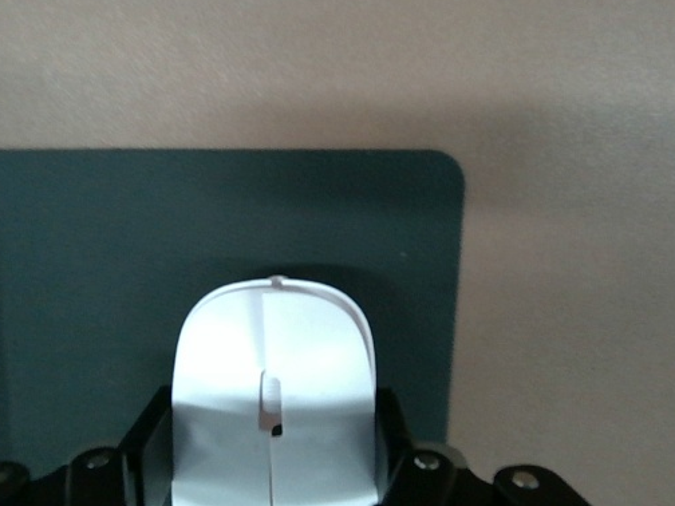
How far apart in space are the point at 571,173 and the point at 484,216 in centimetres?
2.9

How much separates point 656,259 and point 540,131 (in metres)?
0.06

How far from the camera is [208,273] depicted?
0.17 metres

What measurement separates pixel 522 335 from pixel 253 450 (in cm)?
9.5

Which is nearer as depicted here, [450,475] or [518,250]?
[450,475]

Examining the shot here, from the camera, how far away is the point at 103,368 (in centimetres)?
17.3

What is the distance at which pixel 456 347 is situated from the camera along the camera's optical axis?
0.17 metres

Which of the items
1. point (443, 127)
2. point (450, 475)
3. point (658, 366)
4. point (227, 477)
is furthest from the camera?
point (658, 366)

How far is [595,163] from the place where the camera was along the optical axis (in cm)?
16.1

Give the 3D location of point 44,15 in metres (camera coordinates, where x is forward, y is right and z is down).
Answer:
(0.145, -0.087, -0.070)

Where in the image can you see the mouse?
(273, 411)

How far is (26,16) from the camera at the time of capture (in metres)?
0.14

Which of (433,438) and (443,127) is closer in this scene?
(443,127)

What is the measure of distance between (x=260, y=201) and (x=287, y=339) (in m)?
0.05

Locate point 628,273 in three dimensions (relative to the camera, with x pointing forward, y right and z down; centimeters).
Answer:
(17.0, 9.3, 0.6)

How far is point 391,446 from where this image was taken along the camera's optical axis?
0.419 ft

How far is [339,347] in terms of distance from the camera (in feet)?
0.43

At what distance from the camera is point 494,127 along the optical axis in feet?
0.52
